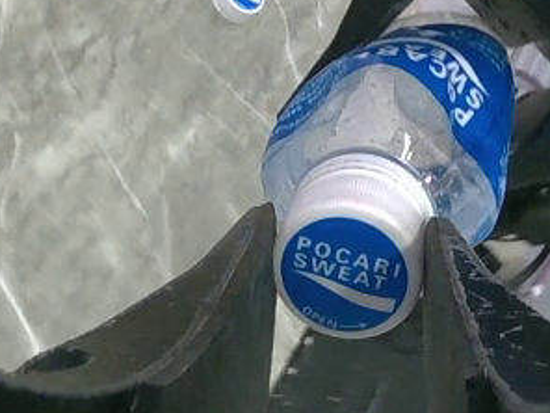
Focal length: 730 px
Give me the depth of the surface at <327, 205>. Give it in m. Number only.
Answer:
0.134
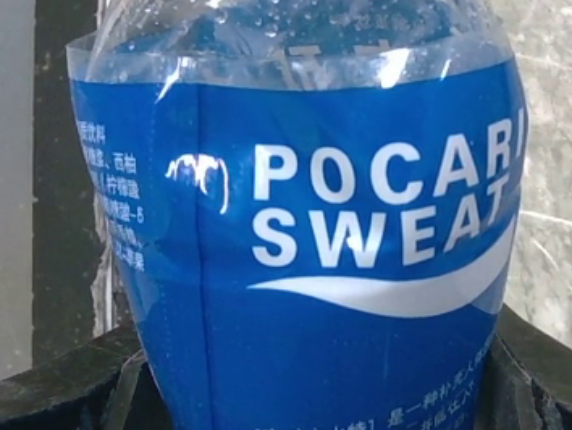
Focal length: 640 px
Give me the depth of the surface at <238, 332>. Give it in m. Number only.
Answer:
0.070
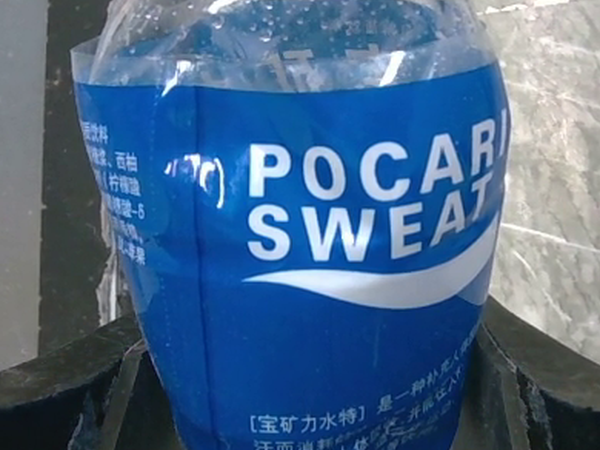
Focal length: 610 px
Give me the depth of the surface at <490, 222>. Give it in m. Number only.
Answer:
0.077
